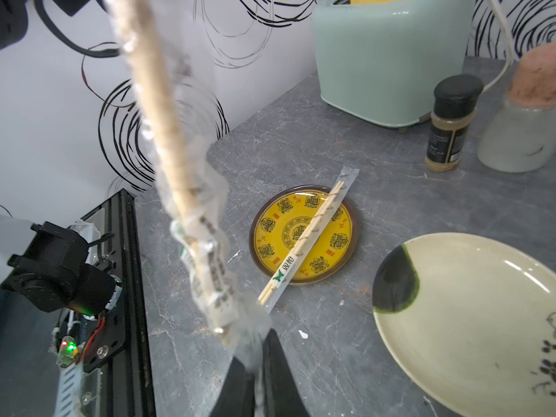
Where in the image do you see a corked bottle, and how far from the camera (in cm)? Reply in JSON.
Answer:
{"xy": [531, 119], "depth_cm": 25.9}

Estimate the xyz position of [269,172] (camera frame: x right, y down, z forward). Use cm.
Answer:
(-1.9, -6.4, 44.6)

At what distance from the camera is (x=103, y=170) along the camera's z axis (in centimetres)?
54.6

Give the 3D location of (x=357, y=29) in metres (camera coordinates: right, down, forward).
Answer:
(0.108, -0.232, 0.334)

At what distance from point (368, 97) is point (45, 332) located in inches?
26.09

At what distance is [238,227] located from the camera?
1.270 feet

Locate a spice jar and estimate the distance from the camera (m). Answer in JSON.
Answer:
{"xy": [451, 122], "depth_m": 0.279}

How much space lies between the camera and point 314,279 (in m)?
0.279

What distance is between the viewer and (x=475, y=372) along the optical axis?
8.14 inches

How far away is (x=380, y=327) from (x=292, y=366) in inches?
3.84

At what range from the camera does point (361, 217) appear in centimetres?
33.0

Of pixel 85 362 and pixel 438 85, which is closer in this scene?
pixel 438 85

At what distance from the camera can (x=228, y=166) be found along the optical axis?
0.500 m

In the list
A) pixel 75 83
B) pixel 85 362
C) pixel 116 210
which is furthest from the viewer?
pixel 116 210

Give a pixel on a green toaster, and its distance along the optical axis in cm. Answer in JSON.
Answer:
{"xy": [386, 61], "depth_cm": 32.7}

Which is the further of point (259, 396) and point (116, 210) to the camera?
point (116, 210)

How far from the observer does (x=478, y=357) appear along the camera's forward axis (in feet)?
0.695

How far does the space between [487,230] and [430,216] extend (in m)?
0.052

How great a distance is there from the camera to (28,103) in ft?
1.373

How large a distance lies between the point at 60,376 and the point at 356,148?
56.6 centimetres

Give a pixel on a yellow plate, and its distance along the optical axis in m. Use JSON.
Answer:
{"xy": [270, 231], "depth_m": 0.357}
